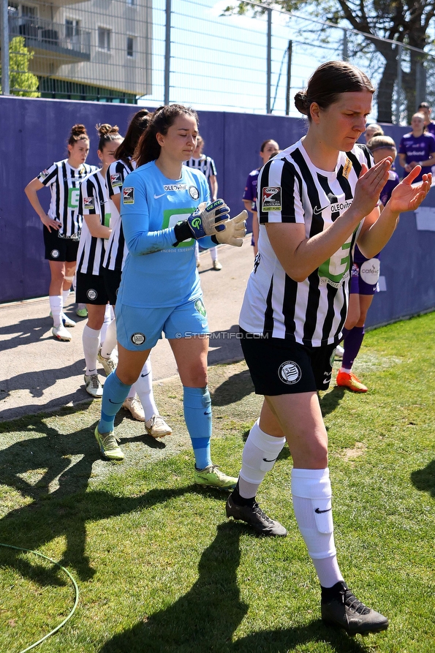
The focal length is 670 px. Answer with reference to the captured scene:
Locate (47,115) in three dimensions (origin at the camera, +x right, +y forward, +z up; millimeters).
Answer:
(-2280, 9098, 2840)

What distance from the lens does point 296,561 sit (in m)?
3.15

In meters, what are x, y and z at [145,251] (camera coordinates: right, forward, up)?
(-0.38, 3.56, 0.39)

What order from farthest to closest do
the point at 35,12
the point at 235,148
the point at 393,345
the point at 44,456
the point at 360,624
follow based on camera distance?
the point at 235,148, the point at 35,12, the point at 393,345, the point at 44,456, the point at 360,624

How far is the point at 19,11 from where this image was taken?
8749mm

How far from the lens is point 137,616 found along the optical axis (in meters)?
2.74

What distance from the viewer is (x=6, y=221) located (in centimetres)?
882

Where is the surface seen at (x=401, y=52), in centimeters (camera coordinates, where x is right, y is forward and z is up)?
(472, 1729, 703)

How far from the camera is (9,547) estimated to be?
10.6 ft

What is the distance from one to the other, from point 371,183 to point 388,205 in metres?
0.43

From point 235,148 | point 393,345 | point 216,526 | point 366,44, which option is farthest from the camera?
point 366,44

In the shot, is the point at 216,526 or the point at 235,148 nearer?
the point at 216,526

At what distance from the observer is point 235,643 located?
8.46ft

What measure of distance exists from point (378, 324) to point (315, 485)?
6154mm

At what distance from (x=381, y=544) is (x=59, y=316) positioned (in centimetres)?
485

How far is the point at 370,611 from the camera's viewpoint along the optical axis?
258cm

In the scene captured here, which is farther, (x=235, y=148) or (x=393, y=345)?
(x=235, y=148)

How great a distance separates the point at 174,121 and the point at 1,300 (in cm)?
595

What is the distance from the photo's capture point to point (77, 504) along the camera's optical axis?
370cm

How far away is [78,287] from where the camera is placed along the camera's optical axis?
5459 millimetres

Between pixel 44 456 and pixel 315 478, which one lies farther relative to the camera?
pixel 44 456

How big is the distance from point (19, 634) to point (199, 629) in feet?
2.29

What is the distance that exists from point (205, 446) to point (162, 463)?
0.50m
